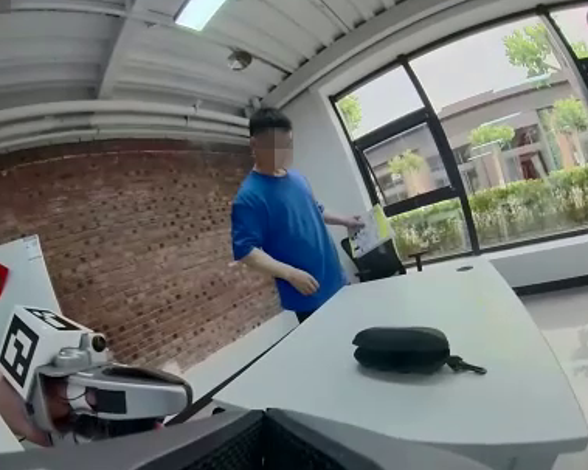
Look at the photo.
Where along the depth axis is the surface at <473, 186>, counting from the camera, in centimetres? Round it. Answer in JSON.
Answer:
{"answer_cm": 210}
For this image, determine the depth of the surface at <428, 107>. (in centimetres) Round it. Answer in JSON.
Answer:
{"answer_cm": 216}
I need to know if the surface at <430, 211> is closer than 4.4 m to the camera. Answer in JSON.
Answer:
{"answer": true}
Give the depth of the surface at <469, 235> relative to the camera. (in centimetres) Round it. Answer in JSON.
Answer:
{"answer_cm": 212}
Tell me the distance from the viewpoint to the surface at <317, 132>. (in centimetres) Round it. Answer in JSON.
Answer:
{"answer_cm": 268}
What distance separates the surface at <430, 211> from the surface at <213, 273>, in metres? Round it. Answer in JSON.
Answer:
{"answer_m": 2.29}
